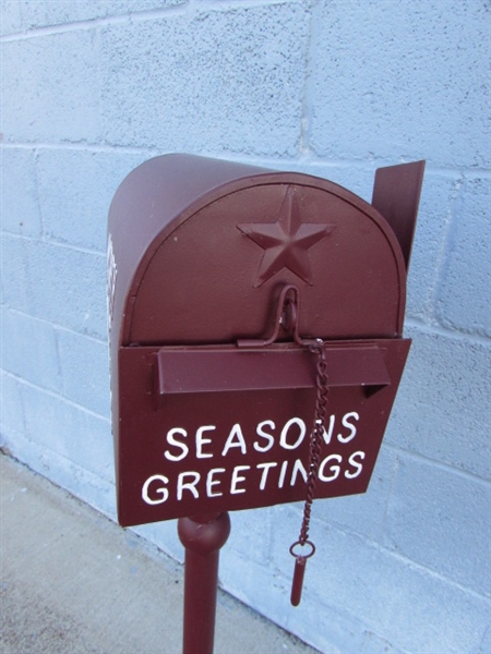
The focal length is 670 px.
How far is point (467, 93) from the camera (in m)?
0.575
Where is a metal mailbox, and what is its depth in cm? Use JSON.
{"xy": [252, 331], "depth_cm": 45.2}
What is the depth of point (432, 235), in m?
0.632
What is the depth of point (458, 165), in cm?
60.0
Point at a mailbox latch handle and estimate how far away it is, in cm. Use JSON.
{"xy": [283, 321], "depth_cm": 45.3}
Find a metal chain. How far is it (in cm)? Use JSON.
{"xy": [312, 472], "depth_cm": 48.7}
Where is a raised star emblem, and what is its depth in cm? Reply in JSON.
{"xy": [286, 241], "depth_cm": 43.2}
